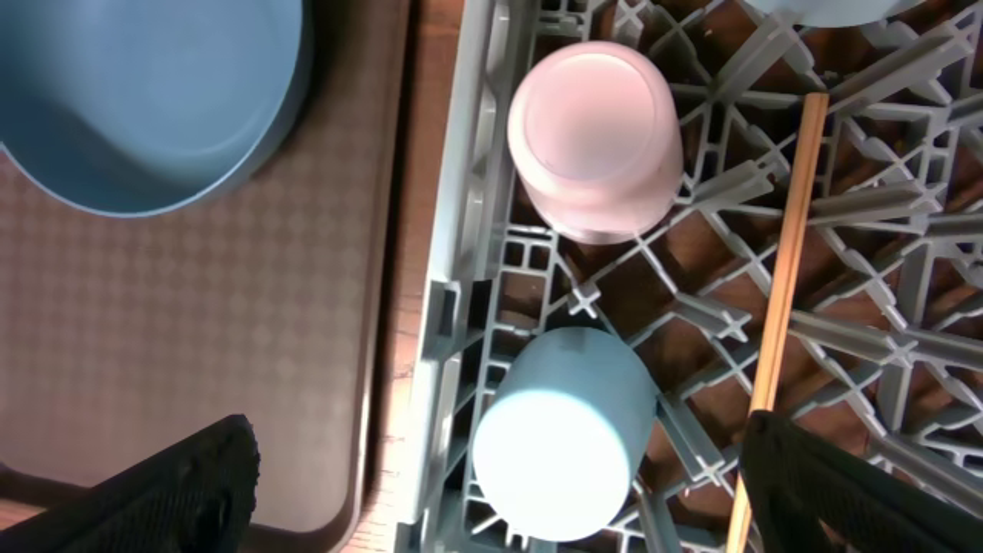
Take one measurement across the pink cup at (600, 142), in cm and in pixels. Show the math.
Real span ≈ 5.7 cm
Edges: (515, 162), (678, 124)
Apparent span = √((678 − 515)² + (162 − 124)²) = 167 px
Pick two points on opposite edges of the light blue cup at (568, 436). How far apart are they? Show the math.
Real span ≈ 5.7 cm
Edges: (495, 400), (638, 471)
Apparent span = √((638 − 495)² + (471 − 400)²) = 160 px
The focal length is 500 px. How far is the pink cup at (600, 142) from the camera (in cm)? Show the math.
Depth = focal length × real span ÷ apparent span = 500 × 5.7 ÷ 167 = 17.1 cm
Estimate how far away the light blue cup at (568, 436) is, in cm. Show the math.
Depth = focal length × real span ÷ apparent span = 500 × 5.7 ÷ 160 = 17.8 cm
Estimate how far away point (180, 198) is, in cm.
28.3
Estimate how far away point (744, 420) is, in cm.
26.3
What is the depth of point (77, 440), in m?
0.332
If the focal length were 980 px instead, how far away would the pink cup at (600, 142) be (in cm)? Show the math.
Depth = focal length × real span ÷ apparent span = 980 × 5.7 ÷ 167 = 33.4 cm
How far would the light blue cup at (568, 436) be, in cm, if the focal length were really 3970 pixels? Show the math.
Depth = focal length × real span ÷ apparent span = 3970 × 5.7 ÷ 160 = 141.4 cm
